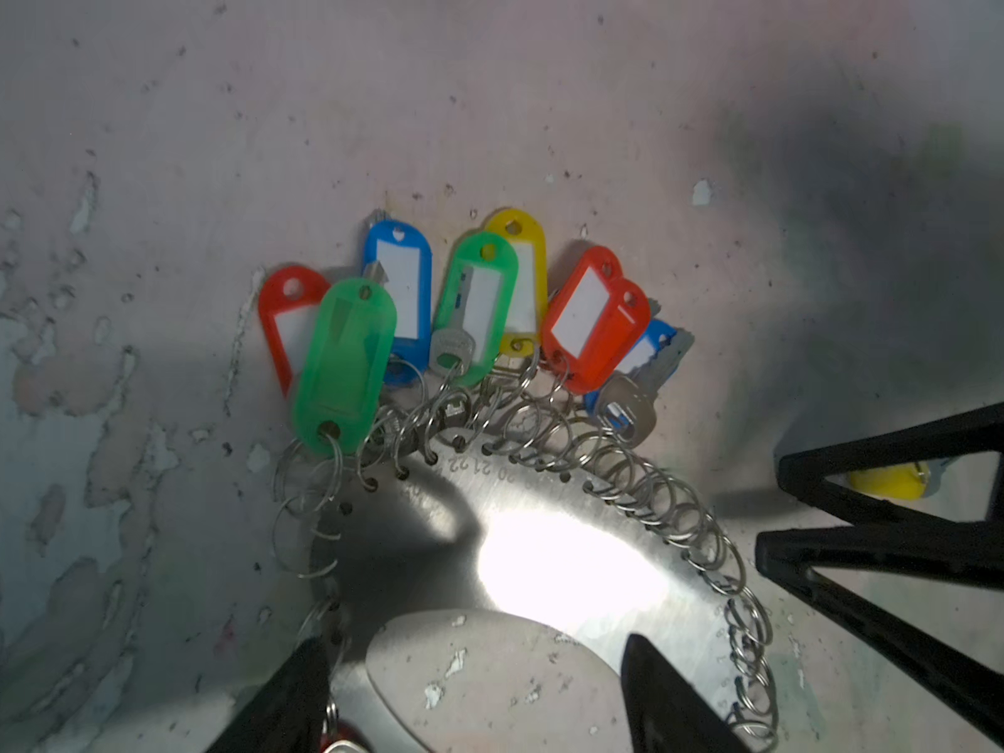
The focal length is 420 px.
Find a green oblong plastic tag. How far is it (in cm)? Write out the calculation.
Position in the image: (338, 390)
Edges: (307, 357), (383, 378)
Size in the image = √((383 − 307)² + (378 − 357)²) = 79 px
Physical size ≈ 2.1 cm
Depth = focal length × physical size ÷ size in the image = 420 × 2.1 ÷ 79 = 11.2 cm
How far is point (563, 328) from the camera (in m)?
0.14
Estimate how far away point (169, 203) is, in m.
0.12
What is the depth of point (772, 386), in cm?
18.3
